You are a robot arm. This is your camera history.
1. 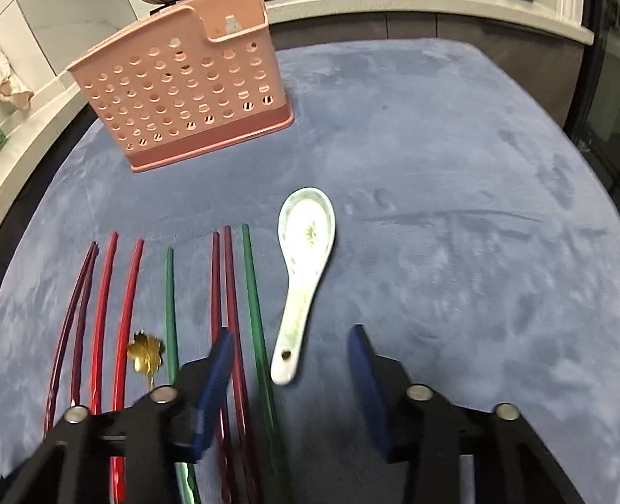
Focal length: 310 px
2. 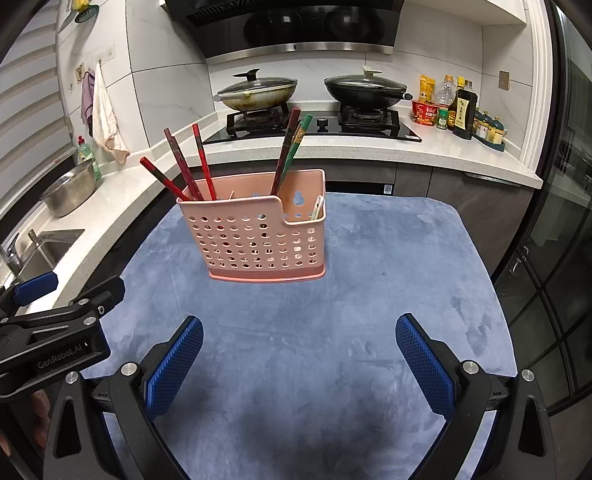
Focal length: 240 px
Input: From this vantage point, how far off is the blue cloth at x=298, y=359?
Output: 26.1 cm
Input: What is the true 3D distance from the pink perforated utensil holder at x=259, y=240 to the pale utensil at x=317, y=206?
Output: 8.8 cm
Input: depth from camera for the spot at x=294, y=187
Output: 31.9 cm
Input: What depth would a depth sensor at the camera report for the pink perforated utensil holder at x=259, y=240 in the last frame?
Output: 30.2 cm
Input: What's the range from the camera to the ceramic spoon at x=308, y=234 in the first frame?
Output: 19.3 cm
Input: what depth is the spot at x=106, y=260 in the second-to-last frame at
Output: 22.3 cm
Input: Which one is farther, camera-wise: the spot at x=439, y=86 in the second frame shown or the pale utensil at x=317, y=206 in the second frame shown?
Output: The spot at x=439, y=86 in the second frame shown
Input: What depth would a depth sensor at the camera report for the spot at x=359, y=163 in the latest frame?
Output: 66.7 cm
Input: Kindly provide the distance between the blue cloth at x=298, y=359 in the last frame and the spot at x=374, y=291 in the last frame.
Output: 14.6 cm
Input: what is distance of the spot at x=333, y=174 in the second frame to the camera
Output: 70.3 cm
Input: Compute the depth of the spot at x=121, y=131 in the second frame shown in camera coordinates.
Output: 64.2 cm
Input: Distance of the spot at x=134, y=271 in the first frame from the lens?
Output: 21.3 cm
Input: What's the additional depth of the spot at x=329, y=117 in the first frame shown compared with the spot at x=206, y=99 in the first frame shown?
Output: 4.0 cm
